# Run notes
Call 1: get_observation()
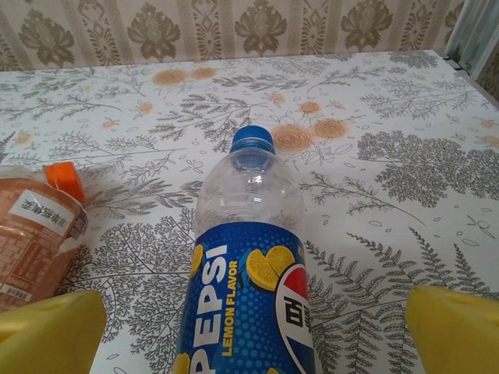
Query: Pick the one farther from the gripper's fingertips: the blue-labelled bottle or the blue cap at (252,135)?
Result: The blue cap.
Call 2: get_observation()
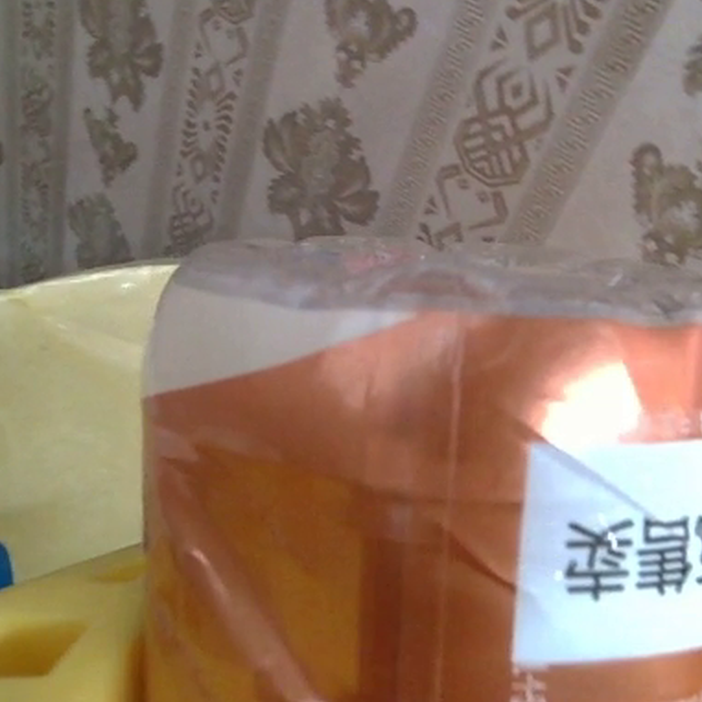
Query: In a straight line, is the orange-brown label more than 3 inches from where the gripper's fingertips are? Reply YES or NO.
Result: NO.
